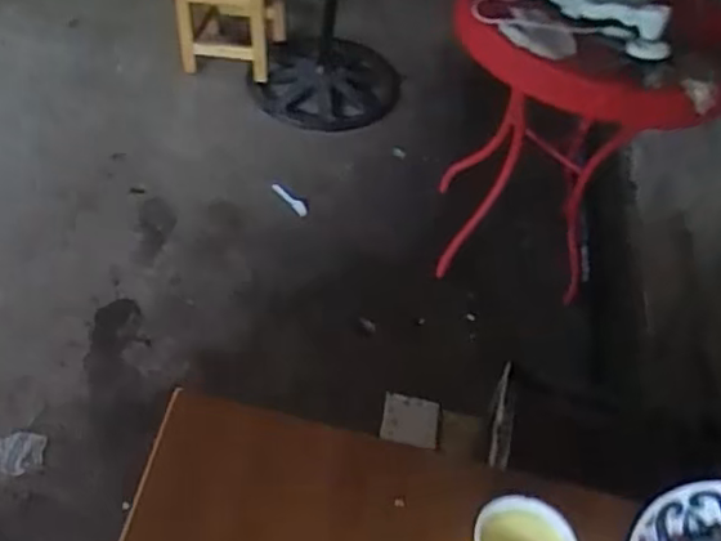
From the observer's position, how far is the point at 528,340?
2102mm

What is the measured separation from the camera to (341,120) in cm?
267.2

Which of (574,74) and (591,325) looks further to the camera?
(591,325)

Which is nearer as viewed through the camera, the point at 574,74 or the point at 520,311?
the point at 574,74

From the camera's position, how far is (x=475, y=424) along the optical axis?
6.185 ft

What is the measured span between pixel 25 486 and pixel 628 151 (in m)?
1.83

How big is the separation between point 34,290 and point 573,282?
1.47 m

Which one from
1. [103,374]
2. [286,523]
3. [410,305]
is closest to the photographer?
[286,523]

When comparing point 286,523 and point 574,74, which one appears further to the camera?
point 574,74

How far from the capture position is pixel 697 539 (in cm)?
81.7

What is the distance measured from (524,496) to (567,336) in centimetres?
140.4

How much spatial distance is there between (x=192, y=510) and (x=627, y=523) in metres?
0.43

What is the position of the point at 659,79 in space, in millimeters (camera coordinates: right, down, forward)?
(585, -381, 1633)

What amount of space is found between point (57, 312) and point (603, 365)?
143.9cm

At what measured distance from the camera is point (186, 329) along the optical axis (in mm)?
1947

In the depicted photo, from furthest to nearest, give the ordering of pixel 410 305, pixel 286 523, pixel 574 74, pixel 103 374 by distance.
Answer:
1. pixel 410 305
2. pixel 103 374
3. pixel 574 74
4. pixel 286 523

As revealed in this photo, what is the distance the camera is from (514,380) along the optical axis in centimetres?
148.2

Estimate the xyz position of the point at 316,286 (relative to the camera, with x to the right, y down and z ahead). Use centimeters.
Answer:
(-12.3, 4.2, 199.6)

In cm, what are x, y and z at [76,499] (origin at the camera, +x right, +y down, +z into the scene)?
(-61.2, 49.1, 158.9)

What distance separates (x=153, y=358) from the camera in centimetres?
191.8

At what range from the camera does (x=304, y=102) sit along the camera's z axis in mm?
2759

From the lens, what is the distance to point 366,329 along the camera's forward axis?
195.3 centimetres

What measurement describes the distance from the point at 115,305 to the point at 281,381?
492 mm
